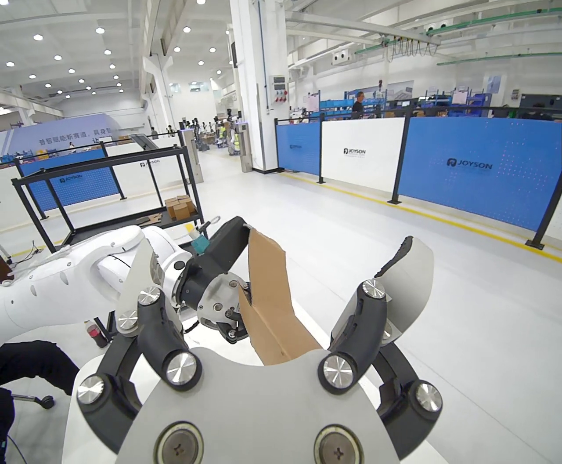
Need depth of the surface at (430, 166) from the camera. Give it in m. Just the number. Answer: 2.322
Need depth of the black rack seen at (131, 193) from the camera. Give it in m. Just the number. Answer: 3.649
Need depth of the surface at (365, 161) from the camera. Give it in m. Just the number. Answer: 3.010
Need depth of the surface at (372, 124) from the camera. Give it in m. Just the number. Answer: 2.745
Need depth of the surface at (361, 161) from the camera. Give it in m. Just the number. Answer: 3.062
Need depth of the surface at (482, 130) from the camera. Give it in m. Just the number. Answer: 1.823
